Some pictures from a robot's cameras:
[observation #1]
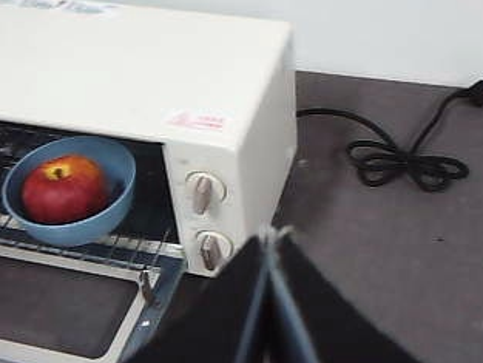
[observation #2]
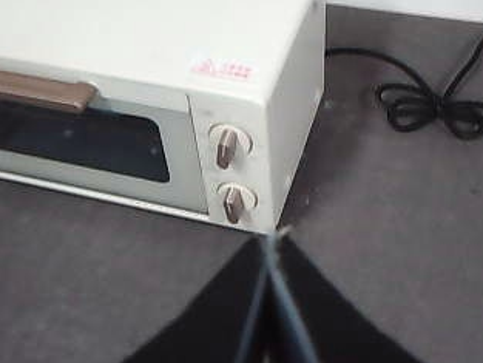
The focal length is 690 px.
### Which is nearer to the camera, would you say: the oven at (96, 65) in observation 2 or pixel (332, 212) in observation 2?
oven at (96, 65) in observation 2

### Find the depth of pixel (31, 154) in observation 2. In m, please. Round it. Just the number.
0.67

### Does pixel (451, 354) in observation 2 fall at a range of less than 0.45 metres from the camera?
no

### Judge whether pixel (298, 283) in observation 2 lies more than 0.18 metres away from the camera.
no

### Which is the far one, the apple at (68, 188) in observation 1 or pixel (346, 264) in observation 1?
pixel (346, 264) in observation 1

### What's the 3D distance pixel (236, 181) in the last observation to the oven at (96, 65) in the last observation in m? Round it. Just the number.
0.15

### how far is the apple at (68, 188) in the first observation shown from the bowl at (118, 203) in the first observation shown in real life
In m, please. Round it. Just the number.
0.05

